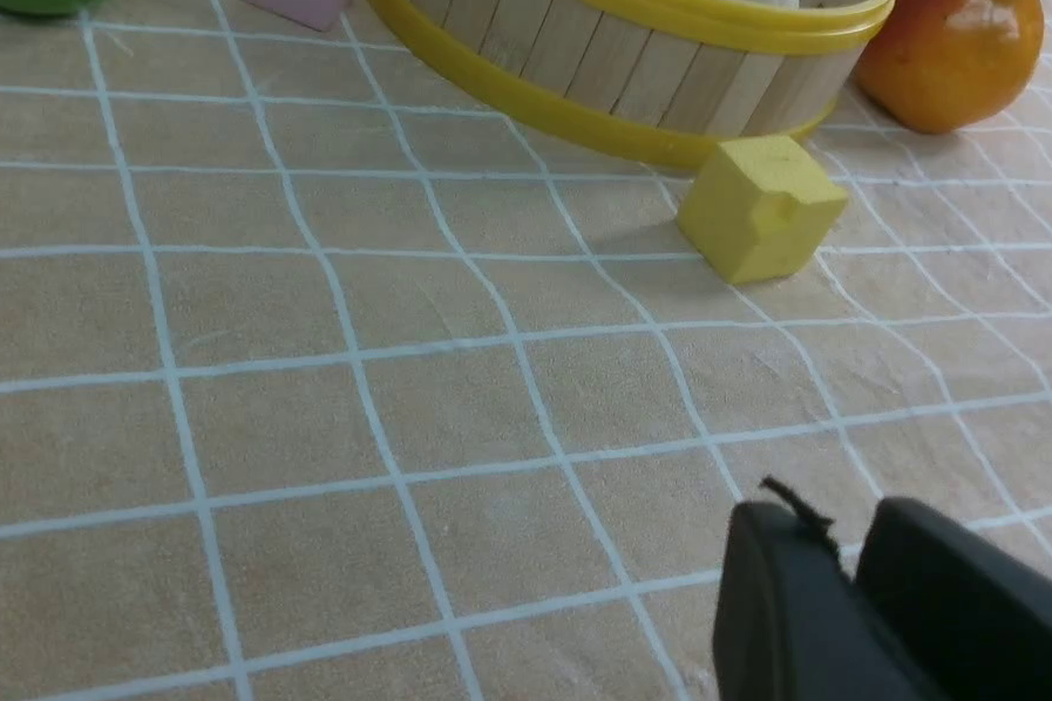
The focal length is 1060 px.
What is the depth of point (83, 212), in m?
0.287
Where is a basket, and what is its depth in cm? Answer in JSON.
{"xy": [652, 68], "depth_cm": 36.1}
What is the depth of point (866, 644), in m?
0.089
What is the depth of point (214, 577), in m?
0.225
